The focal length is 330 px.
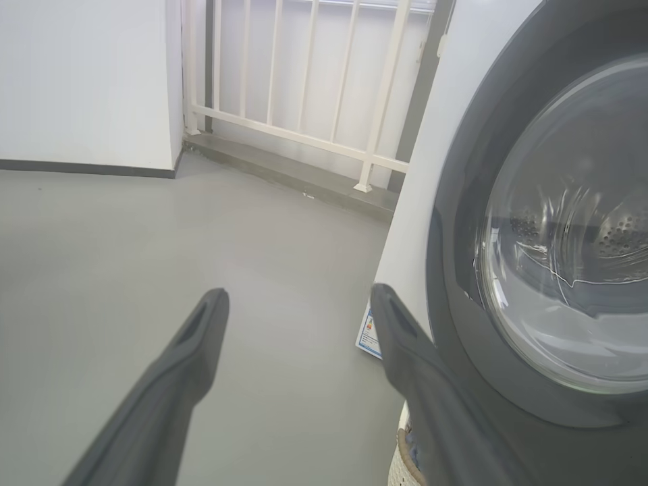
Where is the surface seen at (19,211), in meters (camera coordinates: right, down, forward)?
(-1.049, -0.110, 1.085)

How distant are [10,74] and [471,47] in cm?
162.6

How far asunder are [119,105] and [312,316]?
3.986 ft

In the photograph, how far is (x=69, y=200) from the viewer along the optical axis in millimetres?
1222

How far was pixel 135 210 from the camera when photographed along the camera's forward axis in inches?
48.26

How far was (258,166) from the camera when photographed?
1.708 metres

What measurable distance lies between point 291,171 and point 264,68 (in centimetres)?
50.6

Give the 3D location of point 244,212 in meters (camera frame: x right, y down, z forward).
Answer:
(-0.328, -0.123, 1.368)

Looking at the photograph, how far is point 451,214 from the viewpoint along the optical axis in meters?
0.528

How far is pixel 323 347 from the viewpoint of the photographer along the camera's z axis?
2.568ft

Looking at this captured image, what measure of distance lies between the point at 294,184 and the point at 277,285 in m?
0.803

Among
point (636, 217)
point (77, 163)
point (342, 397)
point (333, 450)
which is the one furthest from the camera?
point (77, 163)

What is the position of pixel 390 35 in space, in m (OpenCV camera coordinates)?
(0.256, -0.799, 1.316)

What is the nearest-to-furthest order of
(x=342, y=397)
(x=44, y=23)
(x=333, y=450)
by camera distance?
(x=333, y=450) → (x=342, y=397) → (x=44, y=23)

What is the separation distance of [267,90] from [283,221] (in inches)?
29.05

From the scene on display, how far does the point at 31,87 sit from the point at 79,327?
1.135m

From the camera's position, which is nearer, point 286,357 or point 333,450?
point 333,450

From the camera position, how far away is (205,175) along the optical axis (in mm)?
1687

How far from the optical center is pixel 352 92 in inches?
57.41

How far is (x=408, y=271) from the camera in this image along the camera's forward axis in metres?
0.630

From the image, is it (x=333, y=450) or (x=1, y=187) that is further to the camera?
(x=1, y=187)

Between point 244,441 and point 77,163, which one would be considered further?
point 77,163

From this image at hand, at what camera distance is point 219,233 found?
1186mm
